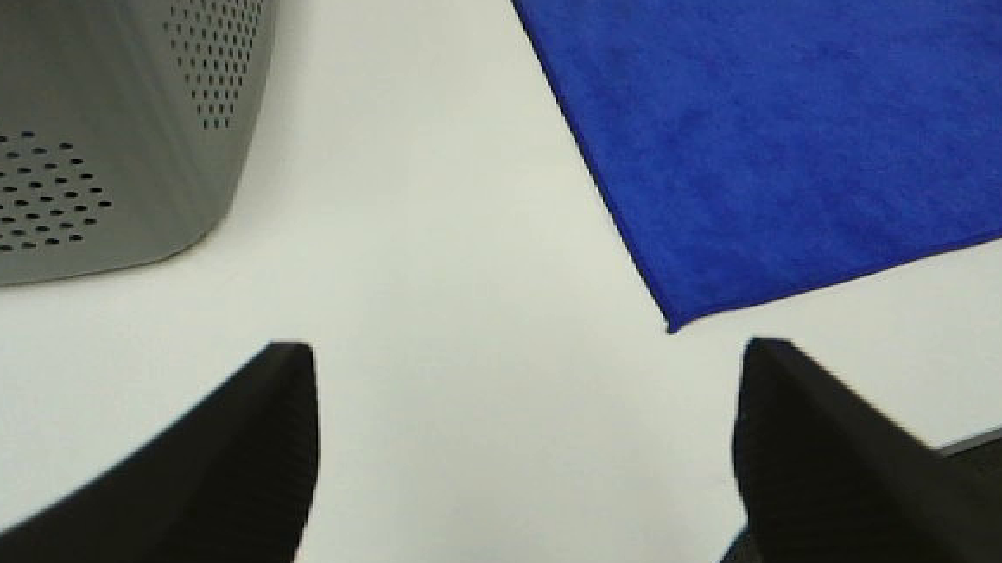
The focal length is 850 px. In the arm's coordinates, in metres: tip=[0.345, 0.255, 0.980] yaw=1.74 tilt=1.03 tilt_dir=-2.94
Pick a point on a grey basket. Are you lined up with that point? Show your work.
Grey basket: pixel (116, 128)
Going straight down, the gripper lands: below the picture
Gap right in the picture ≈ -0.179 m
Gap up in the picture ≈ 0.194 m
Picture right, in the arm's axes = (cos(yaw), sin(yaw)) = (cos(1.74), sin(1.74)) = (-0.168, 0.986)
Picture up, in the arm's axes = (-sin(yaw), cos(yaw)) = (-0.986, -0.168)
Move = gap right * picture right + gap up * picture up = -0.179 * (-0.168, 0.986) + 0.194 * (-0.986, -0.168) = (-0.161, -0.209) m
New position = tip + move = (0.345, 0.255) + (-0.161, -0.209) = (0.184, 0.046) m
Distance to move = sqrt((-0.161)^2 + (-0.209)^2) = 0.264 m
Lined up (within 0.02 m)? 0.264 >= 0.02, so no
